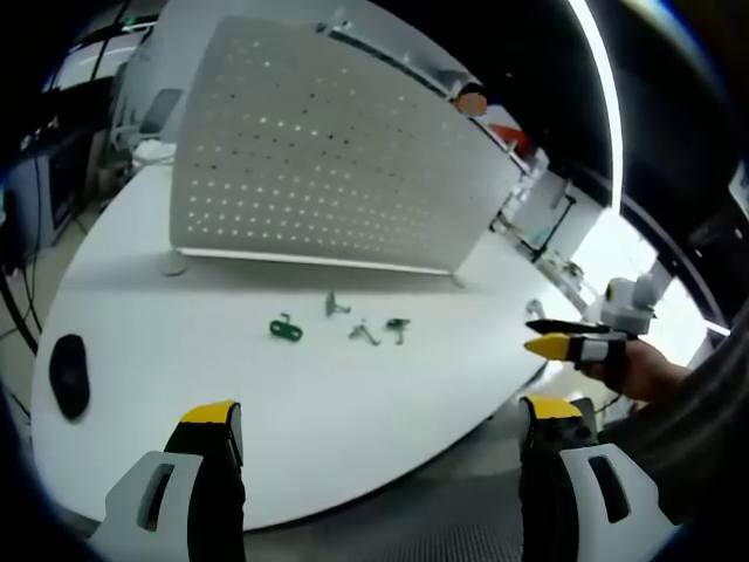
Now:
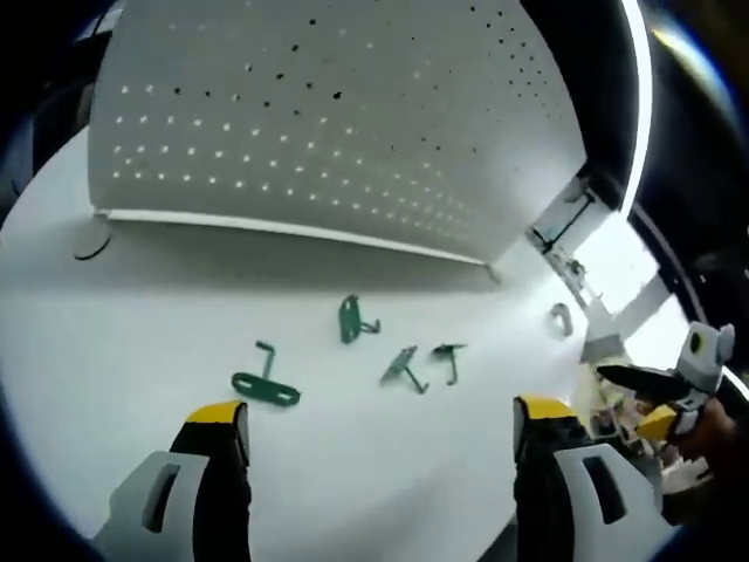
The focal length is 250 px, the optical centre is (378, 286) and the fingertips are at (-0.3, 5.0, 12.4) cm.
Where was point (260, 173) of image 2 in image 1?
[281, 216]
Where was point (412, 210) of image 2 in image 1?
[385, 234]
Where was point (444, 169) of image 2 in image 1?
[406, 198]
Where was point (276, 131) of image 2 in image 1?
[289, 190]
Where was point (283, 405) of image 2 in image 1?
[293, 340]
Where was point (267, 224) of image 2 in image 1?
[285, 255]
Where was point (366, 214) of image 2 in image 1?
[352, 241]
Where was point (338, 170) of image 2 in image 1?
[331, 208]
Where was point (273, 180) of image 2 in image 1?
[289, 220]
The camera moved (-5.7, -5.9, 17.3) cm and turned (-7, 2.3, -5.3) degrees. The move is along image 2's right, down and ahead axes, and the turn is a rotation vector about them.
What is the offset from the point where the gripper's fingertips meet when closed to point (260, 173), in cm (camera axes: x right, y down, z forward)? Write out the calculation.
In image 1: (281, 216)
Lens distortion: too large to triangulate
Depth ≈ 19.0 cm
Right of the camera ≈ -10.6 cm
Down from the camera ≈ -10.1 cm
From the fingertips = (right, down, depth) − fingertips = (-10.6, -10.1, 19.0) − (-0.3, 5.0, 12.4) = (-10.3, -15.1, 6.6) cm
Between the fingers? no
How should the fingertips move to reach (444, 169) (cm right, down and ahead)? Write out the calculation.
In image 1: (406, 198)
Lens distortion: too large to triangulate
Depth ≈ 27.0 cm
Right of the camera ≈ 8.0 cm
Down from the camera ≈ -14.1 cm
From the fingertips = (right, down, depth) − fingertips = (8.0, -14.1, 27.0) − (-0.3, 5.0, 12.4) = (8.3, -19.1, 14.6) cm
Between the fingers? no
